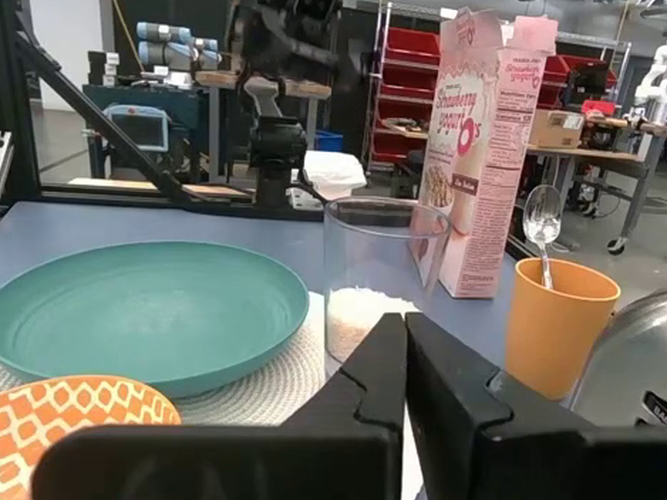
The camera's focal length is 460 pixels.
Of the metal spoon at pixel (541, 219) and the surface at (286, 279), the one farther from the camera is the surface at (286, 279).
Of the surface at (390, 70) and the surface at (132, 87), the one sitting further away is the surface at (390, 70).
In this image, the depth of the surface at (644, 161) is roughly 3.26m.
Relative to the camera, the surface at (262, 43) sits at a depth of 0.51m.
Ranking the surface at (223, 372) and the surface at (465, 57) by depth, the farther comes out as the surface at (465, 57).
